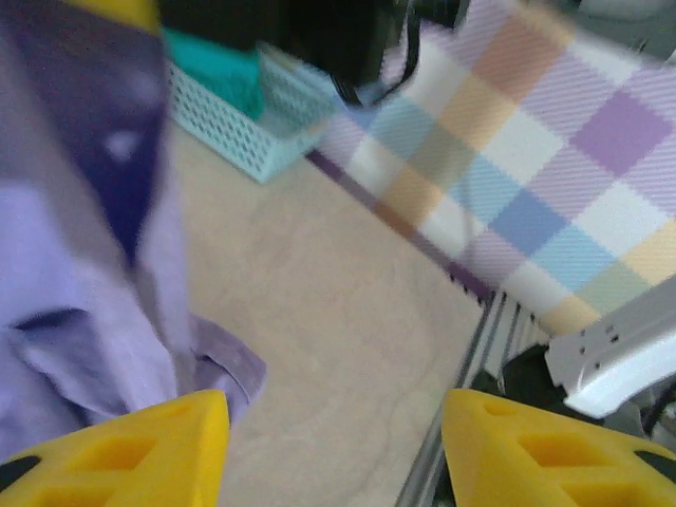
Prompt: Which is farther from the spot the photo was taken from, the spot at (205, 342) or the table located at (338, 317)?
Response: The table located at (338, 317).

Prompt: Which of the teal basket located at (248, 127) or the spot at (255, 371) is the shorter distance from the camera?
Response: The spot at (255, 371).

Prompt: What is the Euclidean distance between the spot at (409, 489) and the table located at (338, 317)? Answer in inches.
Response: Around 7.9 in.

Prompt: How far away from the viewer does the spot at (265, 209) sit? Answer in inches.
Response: Around 23.1 in.

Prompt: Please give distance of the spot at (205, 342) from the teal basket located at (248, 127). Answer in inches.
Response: Around 12.2 in.

